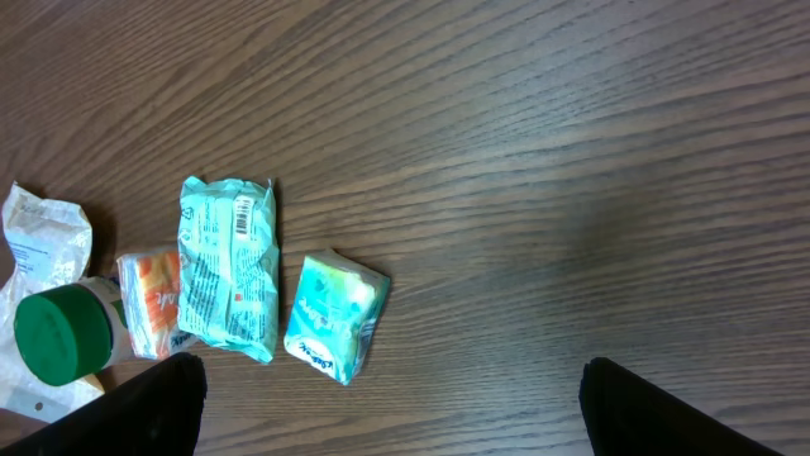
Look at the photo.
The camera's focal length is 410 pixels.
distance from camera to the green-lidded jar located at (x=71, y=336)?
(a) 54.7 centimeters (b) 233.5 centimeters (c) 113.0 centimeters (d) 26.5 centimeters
(d)
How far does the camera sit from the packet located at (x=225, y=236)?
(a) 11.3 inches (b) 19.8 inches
(a)
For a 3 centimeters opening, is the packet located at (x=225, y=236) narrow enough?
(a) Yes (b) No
(b)
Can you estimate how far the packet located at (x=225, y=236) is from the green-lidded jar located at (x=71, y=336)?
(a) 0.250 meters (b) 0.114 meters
(b)
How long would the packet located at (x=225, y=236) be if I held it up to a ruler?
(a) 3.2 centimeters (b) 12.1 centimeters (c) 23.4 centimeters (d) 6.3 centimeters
(b)
